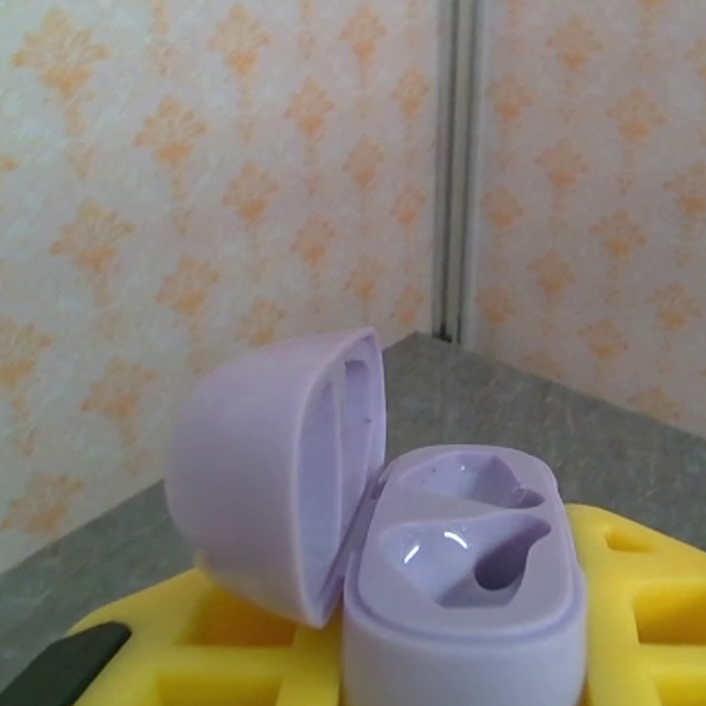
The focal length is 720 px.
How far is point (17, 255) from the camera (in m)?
0.464
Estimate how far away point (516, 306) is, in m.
0.850
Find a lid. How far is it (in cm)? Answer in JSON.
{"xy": [277, 445], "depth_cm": 6.1}
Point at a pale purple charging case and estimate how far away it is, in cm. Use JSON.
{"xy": [449, 553], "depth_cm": 7.3}
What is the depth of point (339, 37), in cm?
64.6
